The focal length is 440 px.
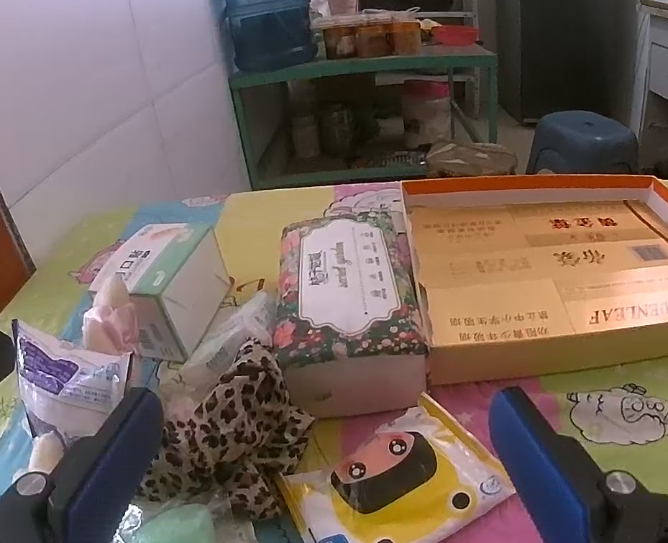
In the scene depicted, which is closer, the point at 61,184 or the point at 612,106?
the point at 61,184

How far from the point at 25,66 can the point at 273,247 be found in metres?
0.426

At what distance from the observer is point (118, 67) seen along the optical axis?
2.149 ft

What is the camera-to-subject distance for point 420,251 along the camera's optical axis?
0.377 metres

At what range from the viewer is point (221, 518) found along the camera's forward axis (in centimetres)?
18.2

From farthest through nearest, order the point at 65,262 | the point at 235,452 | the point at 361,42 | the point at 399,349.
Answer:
the point at 361,42, the point at 65,262, the point at 399,349, the point at 235,452

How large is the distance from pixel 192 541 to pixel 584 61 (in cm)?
253.8

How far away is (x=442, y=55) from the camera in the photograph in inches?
46.21

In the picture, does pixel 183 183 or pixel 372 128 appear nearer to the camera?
pixel 183 183

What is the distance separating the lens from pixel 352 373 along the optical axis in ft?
0.761

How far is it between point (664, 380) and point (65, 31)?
0.806 m

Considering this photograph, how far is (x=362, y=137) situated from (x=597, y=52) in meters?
1.400

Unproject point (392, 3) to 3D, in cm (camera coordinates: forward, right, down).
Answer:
(204.7, 31.9, -143.5)

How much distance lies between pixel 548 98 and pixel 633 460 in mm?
2334

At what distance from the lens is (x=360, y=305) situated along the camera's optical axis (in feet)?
0.813

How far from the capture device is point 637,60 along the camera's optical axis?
178.8 centimetres

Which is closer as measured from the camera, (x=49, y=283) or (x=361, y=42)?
(x=49, y=283)

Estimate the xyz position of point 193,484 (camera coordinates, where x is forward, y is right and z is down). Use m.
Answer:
(0.185, -0.066, 0.101)

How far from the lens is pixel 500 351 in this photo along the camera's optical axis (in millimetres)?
242

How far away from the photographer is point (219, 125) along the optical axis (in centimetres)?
117.2

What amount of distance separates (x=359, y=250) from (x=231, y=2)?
1.214 metres

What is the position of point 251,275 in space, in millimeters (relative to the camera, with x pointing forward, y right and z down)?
(386, -73, 3)

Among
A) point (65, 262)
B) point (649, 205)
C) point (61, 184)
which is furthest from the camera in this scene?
point (61, 184)
